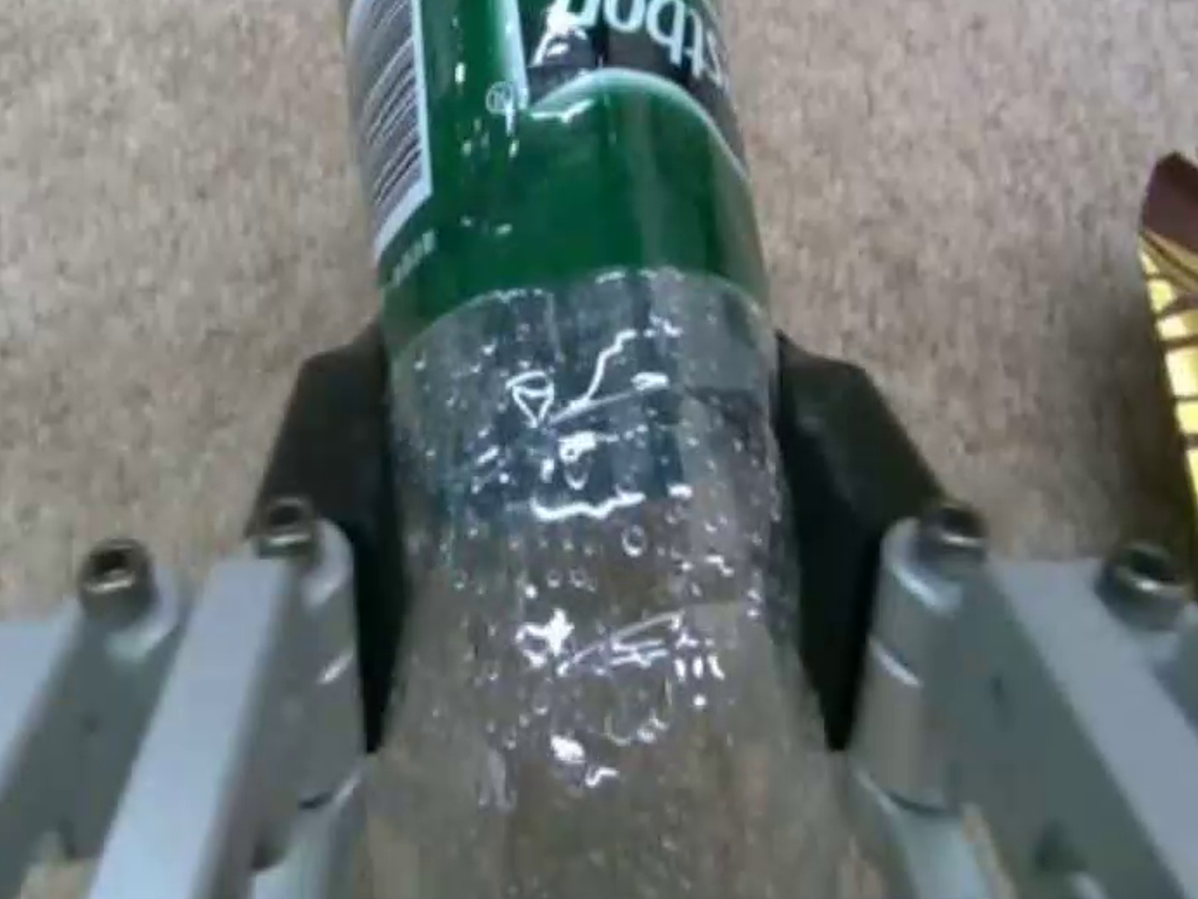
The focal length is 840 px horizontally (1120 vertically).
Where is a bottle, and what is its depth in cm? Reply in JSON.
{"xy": [622, 416], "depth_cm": 9.0}
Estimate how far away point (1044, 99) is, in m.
0.168
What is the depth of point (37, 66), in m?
0.166
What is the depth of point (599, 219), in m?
0.094
